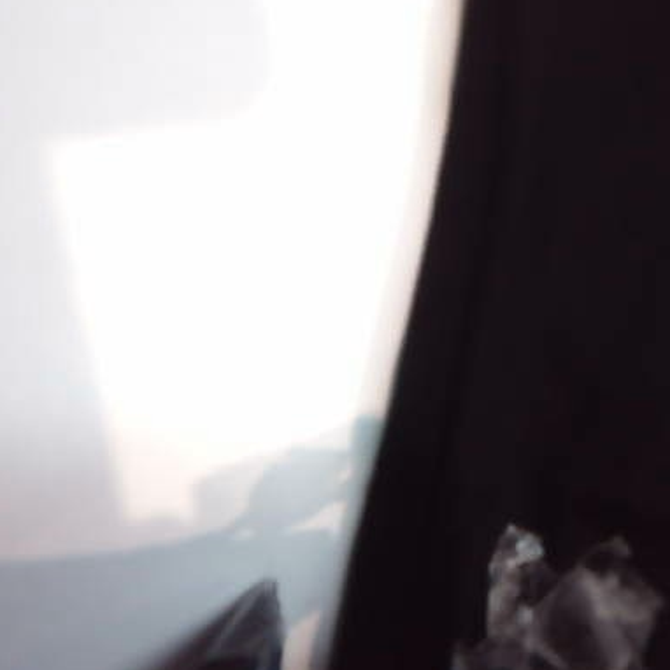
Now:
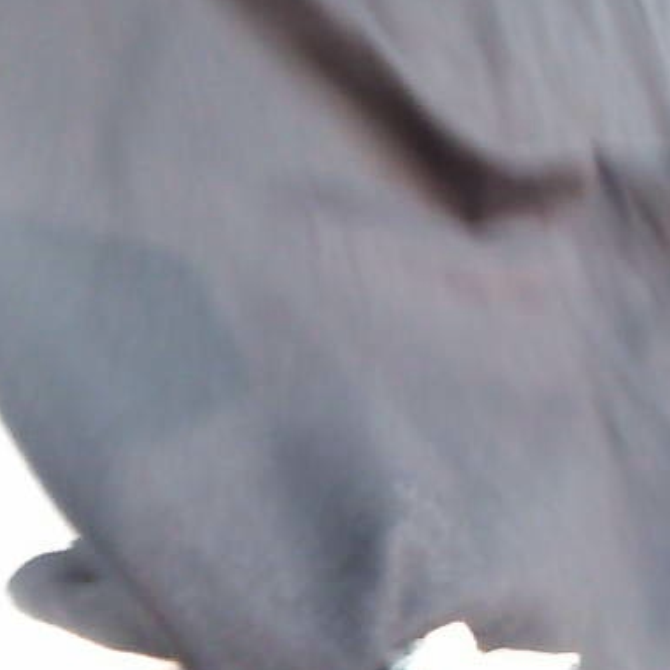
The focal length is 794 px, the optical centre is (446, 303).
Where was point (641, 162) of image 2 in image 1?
out of view
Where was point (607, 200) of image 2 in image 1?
out of view
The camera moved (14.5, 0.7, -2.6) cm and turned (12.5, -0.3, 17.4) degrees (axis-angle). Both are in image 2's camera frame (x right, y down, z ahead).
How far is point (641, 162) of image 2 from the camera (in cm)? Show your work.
Match in image 1: out of view, so can't triangulate
Estimated depth ≈ 34.5 cm
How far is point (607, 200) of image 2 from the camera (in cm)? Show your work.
Match in image 1: out of view, so can't triangulate
Estimated depth ≈ 33.2 cm
